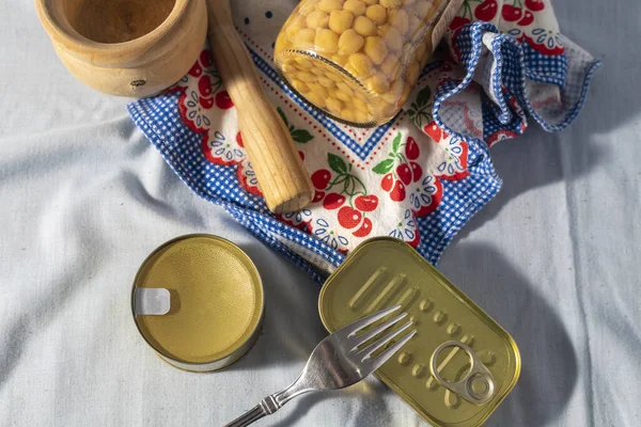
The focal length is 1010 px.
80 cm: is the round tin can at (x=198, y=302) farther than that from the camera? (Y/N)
N
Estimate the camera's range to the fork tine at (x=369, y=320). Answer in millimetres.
506 mm
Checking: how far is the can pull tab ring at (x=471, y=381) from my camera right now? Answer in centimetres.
50.9 cm
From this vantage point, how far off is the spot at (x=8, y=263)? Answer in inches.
21.4 in
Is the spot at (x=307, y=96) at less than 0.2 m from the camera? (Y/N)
N
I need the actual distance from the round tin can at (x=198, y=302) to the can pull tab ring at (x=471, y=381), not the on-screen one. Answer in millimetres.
143 mm
